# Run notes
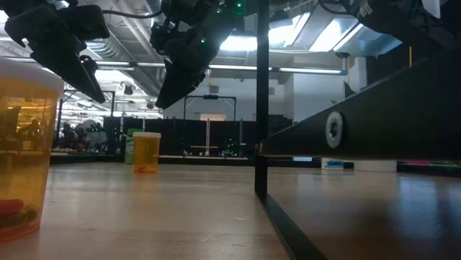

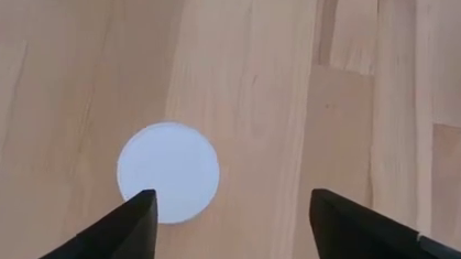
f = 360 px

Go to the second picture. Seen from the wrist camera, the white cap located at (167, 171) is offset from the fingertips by 0.024 meters left.
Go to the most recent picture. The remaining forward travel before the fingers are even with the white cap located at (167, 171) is 0.046 meters.
